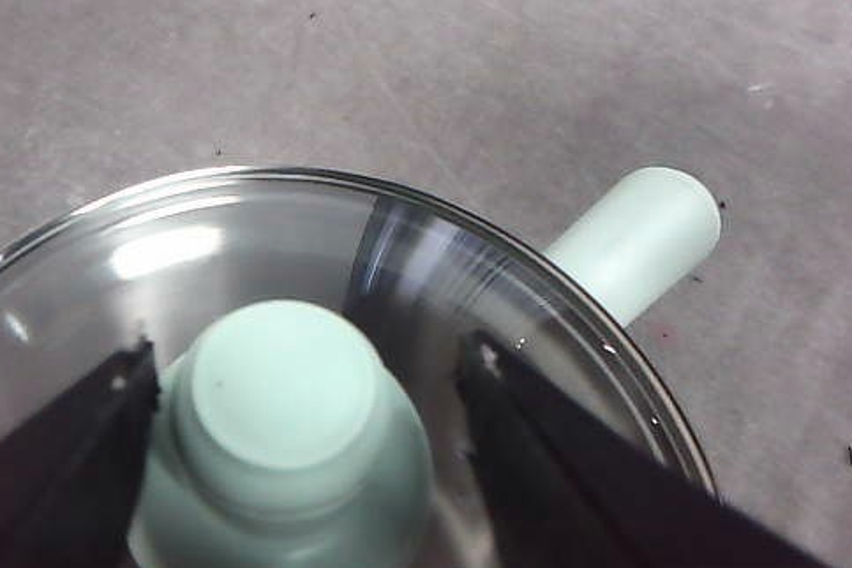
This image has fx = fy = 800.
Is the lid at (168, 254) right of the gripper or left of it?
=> left
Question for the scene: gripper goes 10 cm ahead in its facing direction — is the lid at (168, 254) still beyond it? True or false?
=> false
